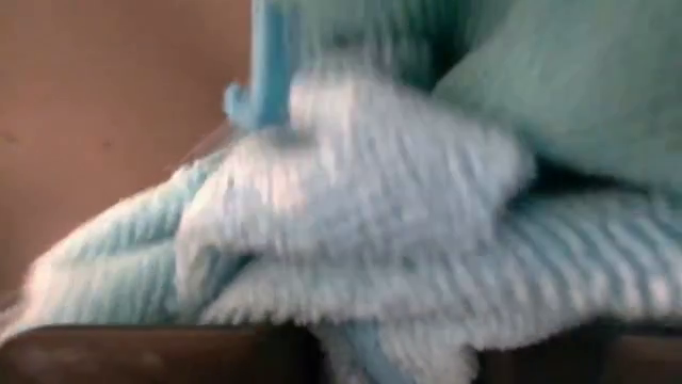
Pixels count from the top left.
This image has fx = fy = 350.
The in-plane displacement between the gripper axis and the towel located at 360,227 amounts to 0.008 m to the left and 0.033 m up.
